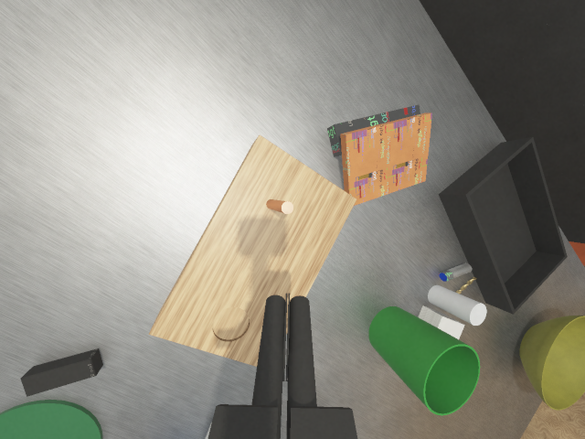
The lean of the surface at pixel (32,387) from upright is 90°.
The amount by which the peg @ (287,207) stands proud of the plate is 55 mm.
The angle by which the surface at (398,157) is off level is 17°.
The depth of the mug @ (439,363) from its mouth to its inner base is 90 mm.
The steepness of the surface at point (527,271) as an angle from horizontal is 90°.
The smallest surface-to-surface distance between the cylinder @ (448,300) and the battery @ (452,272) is 9 mm.
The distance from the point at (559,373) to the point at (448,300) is 369 mm.
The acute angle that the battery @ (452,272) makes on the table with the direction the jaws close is 13°.
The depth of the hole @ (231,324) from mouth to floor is 3 mm.
